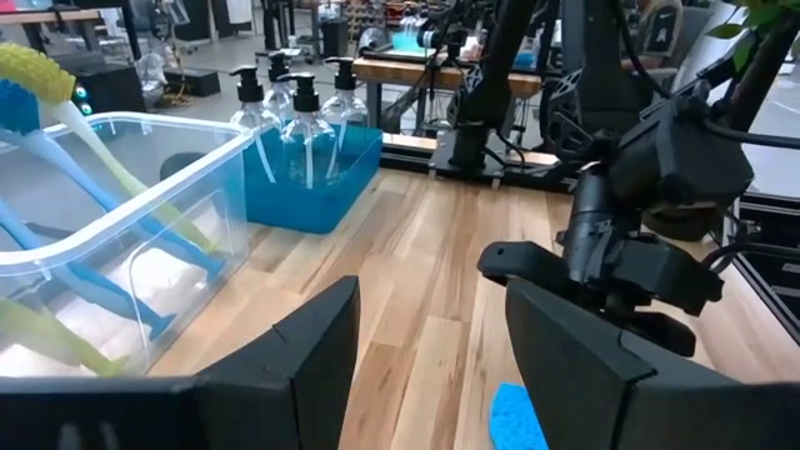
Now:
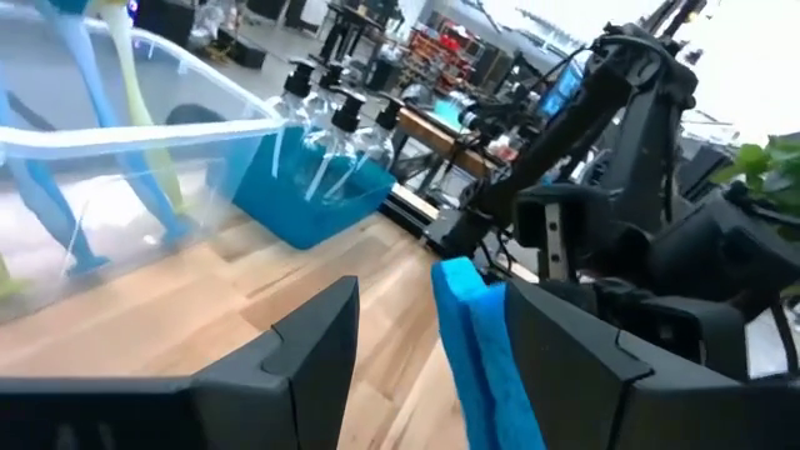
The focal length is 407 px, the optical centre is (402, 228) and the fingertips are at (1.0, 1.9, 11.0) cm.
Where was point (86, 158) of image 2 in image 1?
[110, 242]
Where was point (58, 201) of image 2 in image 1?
[109, 287]
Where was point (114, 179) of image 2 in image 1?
[142, 249]
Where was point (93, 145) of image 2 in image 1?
[107, 229]
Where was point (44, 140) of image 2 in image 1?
[68, 244]
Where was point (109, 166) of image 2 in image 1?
[133, 240]
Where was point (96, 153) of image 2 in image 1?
[115, 233]
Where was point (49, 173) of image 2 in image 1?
[91, 268]
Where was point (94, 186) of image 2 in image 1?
[131, 262]
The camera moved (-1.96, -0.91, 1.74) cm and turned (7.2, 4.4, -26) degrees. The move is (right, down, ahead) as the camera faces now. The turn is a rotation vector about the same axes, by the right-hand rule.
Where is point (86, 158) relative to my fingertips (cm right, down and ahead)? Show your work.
Match in image 1: (110, 242)
Lens distortion: small
Without the rotation = (110, 242) rotated by (-7.2, -4.4, 26) degrees = (77, 150)
Disparity in x = 77 − 86 = -9 px, too small to triangulate
Depth ≈ 24.2 cm
Right of the camera ≈ -19.1 cm
Down from the camera ≈ -4.3 cm
Offset = (right, down, depth) − fingertips = (-19.1, -4.3, 24.2) − (1.0, 1.9, 11.0) = (-20.1, -6.2, 13.2) cm
Between the fingers? no
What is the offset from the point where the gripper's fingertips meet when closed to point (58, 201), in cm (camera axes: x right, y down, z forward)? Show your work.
Match in image 1: (109, 287)
Lens distortion: small, but the shift is too small to rely on once the turn is undone
Depth ≈ 25.1 cm
Right of the camera ≈ -21.6 cm
Down from the camera ≈ -1.7 cm
Offset = (right, down, depth) − fingertips = (-21.6, -1.7, 25.1) − (1.0, 1.9, 11.0) = (-22.6, -3.6, 14.1) cm
Between the fingers? no
